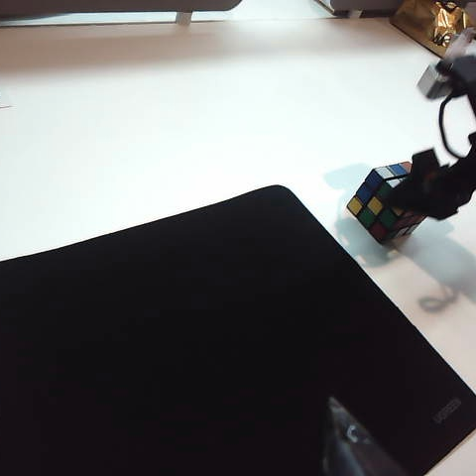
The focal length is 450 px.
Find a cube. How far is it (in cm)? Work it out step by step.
Position in the image: (386, 222)
Edges: (374, 169), (392, 237)
Size in the image = √((392 − 374)² + (237 − 169)²) = 70 px
Physical size ≈ 7.5 cm
Depth = focal length × physical size ÷ size in the image = 450 × 7.5 ÷ 70 = 48.2 cm
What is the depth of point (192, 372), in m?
0.333
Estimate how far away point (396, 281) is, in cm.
45.4
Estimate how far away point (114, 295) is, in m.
0.358
